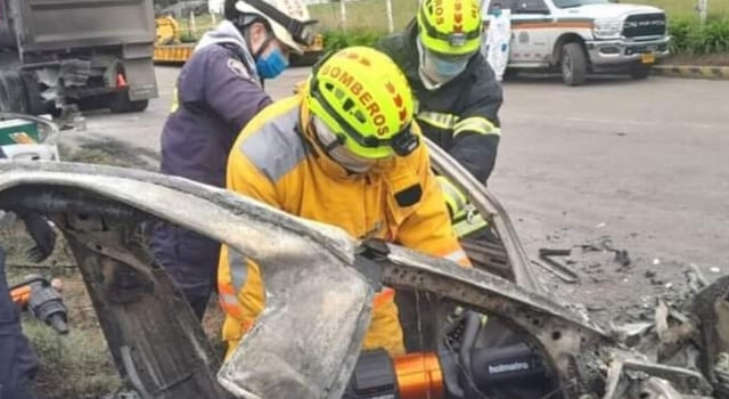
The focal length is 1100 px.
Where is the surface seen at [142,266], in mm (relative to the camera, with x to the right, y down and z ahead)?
(-599, 180, 2977)

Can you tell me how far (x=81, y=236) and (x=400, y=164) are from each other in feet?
3.03

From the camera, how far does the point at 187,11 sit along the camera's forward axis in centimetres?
3762

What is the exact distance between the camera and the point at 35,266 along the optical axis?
6.52 m

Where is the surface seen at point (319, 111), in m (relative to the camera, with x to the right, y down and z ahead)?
(-0.12, -0.24, 2.96)

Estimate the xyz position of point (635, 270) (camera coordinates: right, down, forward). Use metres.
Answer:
(1.65, 0.43, 6.70)

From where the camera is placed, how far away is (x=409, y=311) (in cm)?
334

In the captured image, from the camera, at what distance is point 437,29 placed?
14.9 ft

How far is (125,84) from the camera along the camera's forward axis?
15.5m

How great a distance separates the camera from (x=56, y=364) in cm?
486

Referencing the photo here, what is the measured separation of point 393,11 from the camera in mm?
28016

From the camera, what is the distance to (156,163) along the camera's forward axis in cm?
1112

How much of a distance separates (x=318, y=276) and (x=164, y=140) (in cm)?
198

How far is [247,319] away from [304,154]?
0.48 meters

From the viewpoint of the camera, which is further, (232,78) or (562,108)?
(562,108)

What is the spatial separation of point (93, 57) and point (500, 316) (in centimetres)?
1304

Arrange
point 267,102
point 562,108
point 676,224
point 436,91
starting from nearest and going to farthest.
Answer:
point 267,102 → point 436,91 → point 676,224 → point 562,108

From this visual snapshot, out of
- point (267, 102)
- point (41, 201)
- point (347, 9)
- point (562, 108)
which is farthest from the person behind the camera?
point (347, 9)

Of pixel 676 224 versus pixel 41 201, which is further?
pixel 676 224

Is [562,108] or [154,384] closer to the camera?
[154,384]

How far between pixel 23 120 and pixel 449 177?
4.87 metres

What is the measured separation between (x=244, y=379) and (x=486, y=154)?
8.00ft

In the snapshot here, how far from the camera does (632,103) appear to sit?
1530 cm
